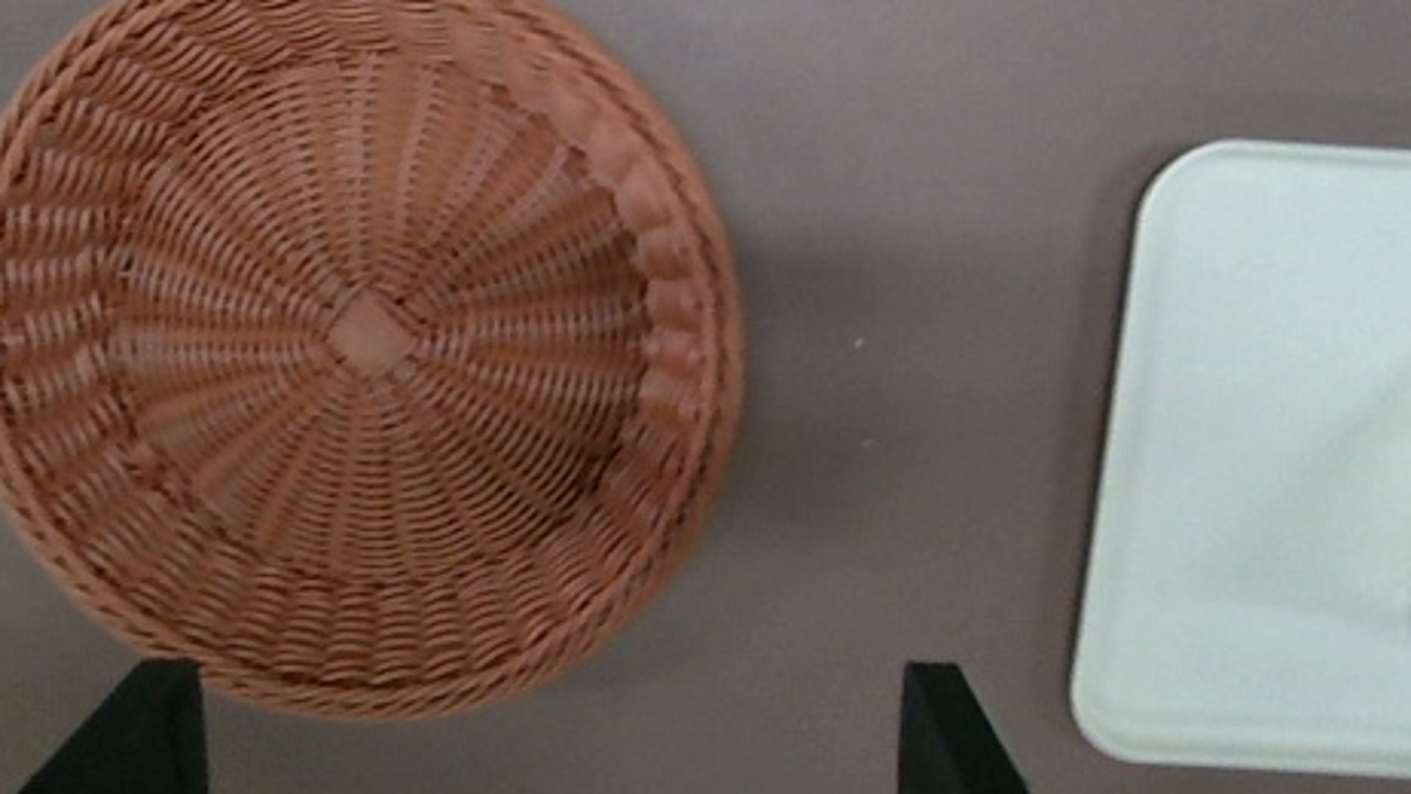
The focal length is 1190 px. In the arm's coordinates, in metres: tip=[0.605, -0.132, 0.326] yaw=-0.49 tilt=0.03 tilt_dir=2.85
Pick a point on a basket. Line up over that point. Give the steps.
Basket: pixel (355, 331)
Where the gripper would land: (639, 297)
Error right in the image ≈ -0.112 m
Error up in the image ≈ -0.012 m
Image right, in the arm's axes = (cos(yaw), sin(yaw)) = (cos(-0.49), sin(-0.49)) = (0.882, -0.471)
Image up, in the arm's axes = (-sin(yaw), cos(yaw)) = (0.471, 0.882)
Move = error right * image right + error up * image up = -0.112 * (0.882, -0.471) + (-0.012) * (0.471, 0.882) = (-0.104, 0.042) m
Goal = tip + move = (0.605, -0.132) + (-0.104, 0.042) = (0.501, -0.090) m
Distance to move = sqrt((-0.104)^2 + 0.042^2) = 0.112 m
Lined up before the move (within 0.02 m)? 0.112 >= 0.02, so no
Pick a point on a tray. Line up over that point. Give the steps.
Tray: pixel (1250, 468)
Where the gripper would land: (639, 297)
Error right in the image ≈ 0.253 m
Error up in the image ≈ -0.076 m
Image right, in the arm's axes = (cos(yaw), sin(yaw)) = (cos(-0.49), sin(-0.49)) = (0.882, -0.471)
Image up, in the arm's axes = (-sin(yaw), cos(yaw)) = (0.471, 0.882)
Move = error right * image right + error up * image up = 0.253 * (0.882, -0.471) + (-0.076) * (0.471, 0.882) = (0.187, -0.186) m
Goal = tip + move = (0.605, -0.132) + (0.187, -0.186) = (0.792, -0.318) m
Distance to move = sqrt(0.187^2 + (-0.186)^2) = 0.264 m
Lined up before the move (within 0.02 m)? 0.264 >= 0.02, so no
